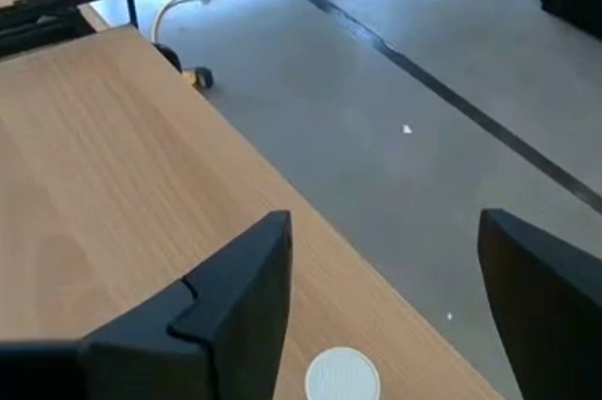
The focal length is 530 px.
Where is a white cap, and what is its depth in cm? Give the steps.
Position in the image: (342, 378)
Edge pixels: (306, 386), (379, 386)
Size in pixels = 379 - 306 = 73 px
Real size ~ 2.5 cm
Depth = focal length * real size / size in pixels = 530 * 2.5 / 73 = 18.2 cm
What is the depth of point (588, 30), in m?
2.545
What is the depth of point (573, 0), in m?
2.541
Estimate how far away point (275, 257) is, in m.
0.086
